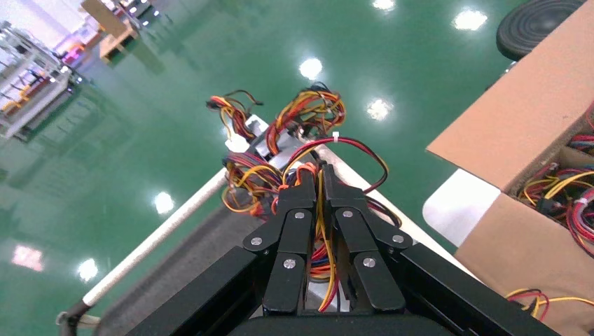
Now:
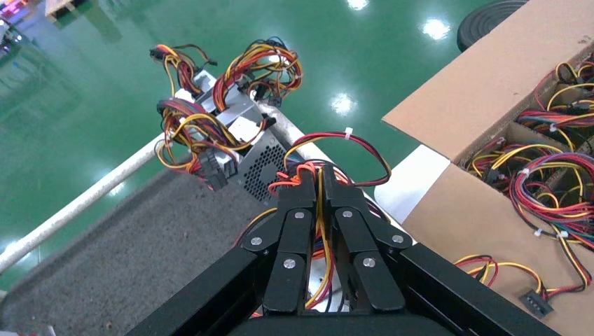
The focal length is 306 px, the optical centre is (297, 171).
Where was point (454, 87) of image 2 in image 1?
[498, 113]
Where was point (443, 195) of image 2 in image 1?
[496, 225]
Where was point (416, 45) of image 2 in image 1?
[452, 48]
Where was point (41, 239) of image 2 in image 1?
[126, 272]
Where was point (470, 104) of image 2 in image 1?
[516, 131]
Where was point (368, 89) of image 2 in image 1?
[405, 97]
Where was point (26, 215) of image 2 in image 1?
[96, 239]
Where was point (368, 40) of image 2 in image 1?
[401, 47]
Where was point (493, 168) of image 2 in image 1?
[547, 198]
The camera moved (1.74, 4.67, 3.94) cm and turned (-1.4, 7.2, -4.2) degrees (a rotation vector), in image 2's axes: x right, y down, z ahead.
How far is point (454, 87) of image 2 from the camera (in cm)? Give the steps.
Same point in image 1: (498, 113)
Lens distortion: small
Corrected for the turn = (498, 113) rotated by (1.4, -7.2, 4.2) degrees = (451, 122)
Shift in y = 122 - 87 = 35 px
Pixels from centre = 122 - 171 = -49 px
Depth = (focal length * move down - pixels from centre * move ahead) / shift = (306 * 4.67 - (-49) * 3.94) / 35 = (1429.02 - (-193.06)) / 35 = 1622.08 / 35 = 46.3 cm
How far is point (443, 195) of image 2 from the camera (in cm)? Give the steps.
Same point in image 1: (496, 225)
Lens distortion: small
Corrected for the turn = (496, 225) rotated by (1.4, -7.2, 4.2) degrees = (441, 226)
Shift in y = 226 - 195 = 31 px
Pixels from centre = 226 - 171 = 55 px
Depth = (focal length * move down - pixels from centre * move ahead) / shift = (306 * 4.67 - 55 * 3.94) / 31 = (1429.02 - 216.7) / 31 = 1212.32 / 31 = 39.1 cm
